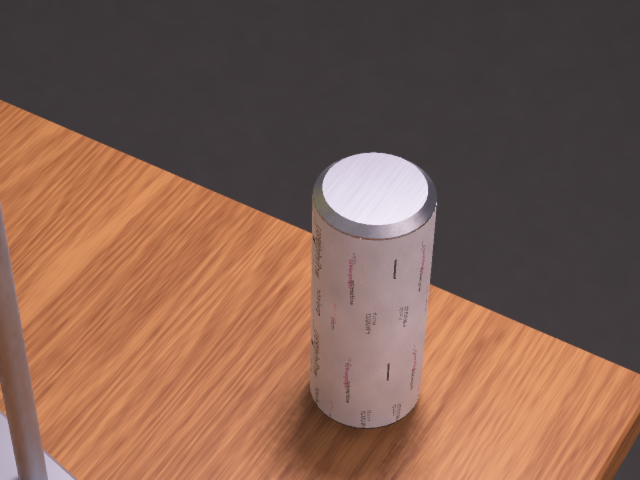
Prompt: Figure out whether the can at (370, 287) or the point at (30, 44) is nearer the camera.
Response: Pretty sure it's the can at (370, 287).

Prompt: What's farther from the viewpoint: the point at (273, 245) or the point at (315, 246)?
Response: I think the point at (273, 245).

Prompt: Estimate the true distance between the point at (513, 457) and the can at (370, 287). (Unit: centimetres)
Response: My estimate is 12.3 centimeters.

Prompt: distance from camera to the point at (513, 457)? (Unit: centimetres)
Response: Approximately 76.0 centimeters.

Prompt: Calculate the distance from the point at (558, 348) to the point at (313, 294). (Unit: centimetres)
Response: About 14.8 centimeters apart.

Prompt: Checking: how far is the point at (431, 238) from my camera right now? (Unit: centimetres)
Response: It's 70.0 centimeters away.

Prompt: How far away from the viewer does the point at (313, 294) sit? (Unit: centimetres)
Response: It's 72.8 centimeters away.

Prompt: What's the distance from my viewpoint to the point at (558, 348)? (Unit: centimetres)
Response: That's 80.8 centimeters.

